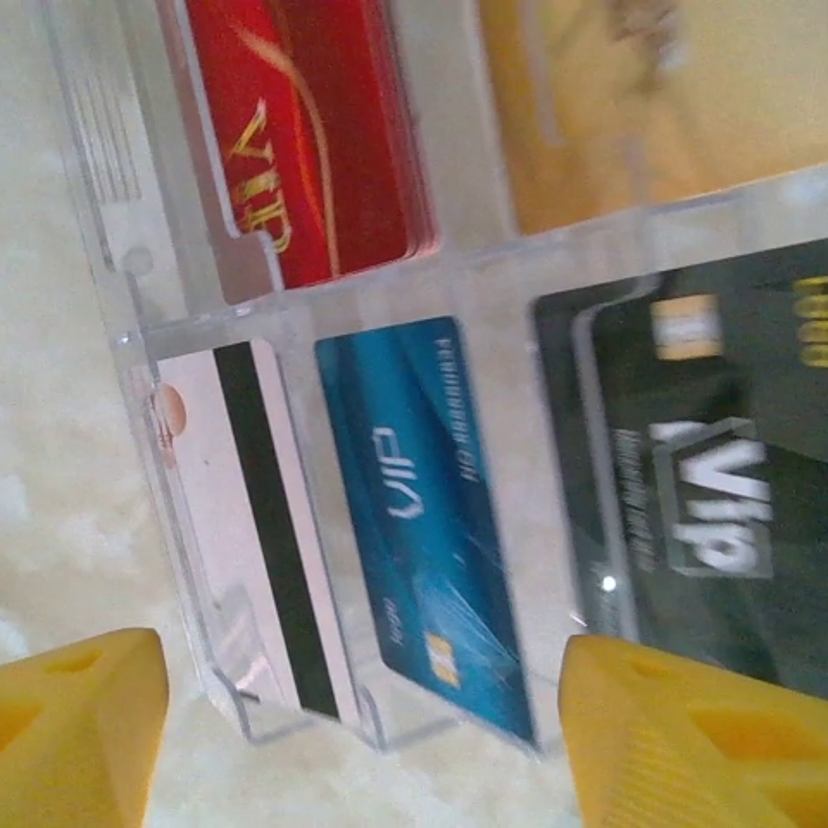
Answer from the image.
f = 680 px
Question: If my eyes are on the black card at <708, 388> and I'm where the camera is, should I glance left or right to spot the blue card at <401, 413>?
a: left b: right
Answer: a

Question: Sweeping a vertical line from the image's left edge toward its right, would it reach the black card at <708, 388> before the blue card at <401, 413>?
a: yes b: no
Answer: b

